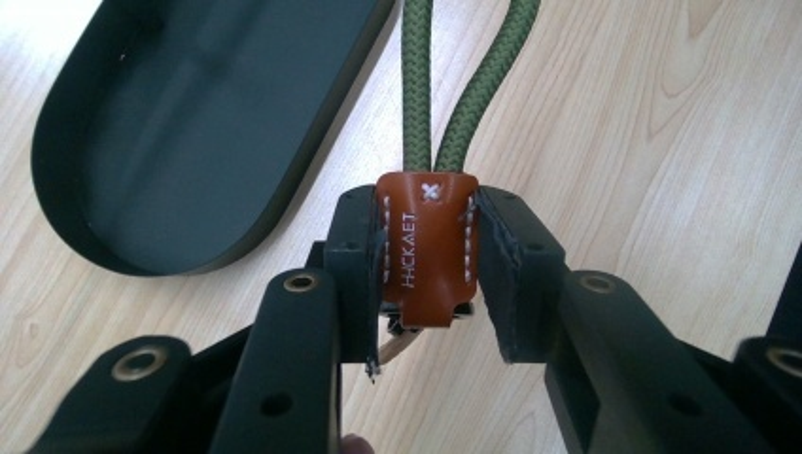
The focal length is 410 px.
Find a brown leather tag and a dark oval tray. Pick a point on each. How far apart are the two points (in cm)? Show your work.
Brown leather tag: pixel (426, 203), depth ≈ 9.4 cm
Dark oval tray: pixel (195, 97), depth ≈ 27.0 cm
Offset across the image ≈ 16.3 cm
Depth offset = 27.0 - 9.4 = 17.6 cm
Straight-line distance = sqrt(offset across the image^2 + depth offset^2) = sqrt(16.3^2 + 17.6^2) = 24.0 cm
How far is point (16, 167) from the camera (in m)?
0.272
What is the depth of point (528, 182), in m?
0.251
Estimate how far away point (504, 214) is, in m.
0.092
